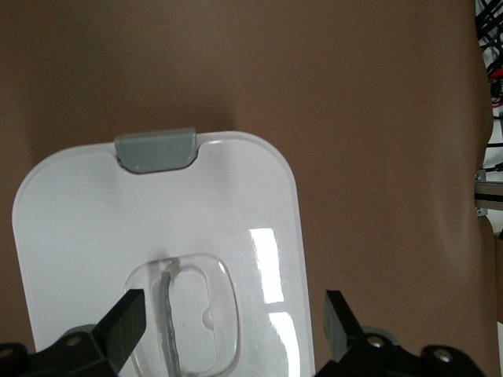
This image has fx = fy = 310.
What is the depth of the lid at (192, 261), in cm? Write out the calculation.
Physical span ~ 23.5 cm
Edges: (23, 278), (303, 250)
Span in the image = sqrt((303 - 23)**2 + (278 - 250)**2) = 281 px
Depth = focal length * physical span / span in the image = 310 * 23.5 / 281 = 25.9 cm
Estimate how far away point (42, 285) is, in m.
0.241
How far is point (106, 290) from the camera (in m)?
0.253
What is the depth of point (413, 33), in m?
0.474
